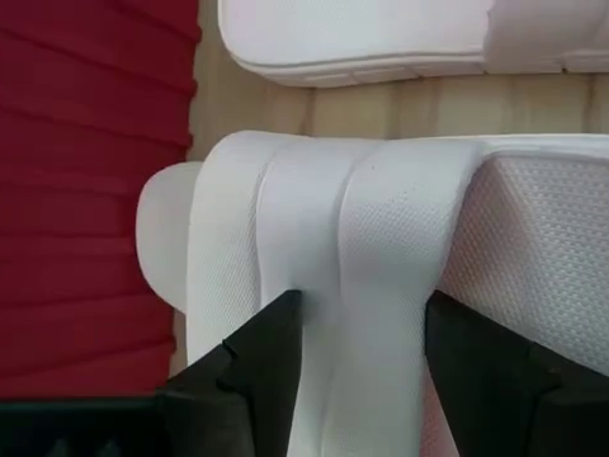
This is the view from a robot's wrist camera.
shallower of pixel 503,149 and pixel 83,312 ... pixel 503,149
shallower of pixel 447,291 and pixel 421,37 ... pixel 447,291
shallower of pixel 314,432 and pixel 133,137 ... pixel 314,432
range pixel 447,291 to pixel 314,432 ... 5.3 cm
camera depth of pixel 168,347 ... 22.4 cm
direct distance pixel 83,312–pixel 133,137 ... 8.6 cm
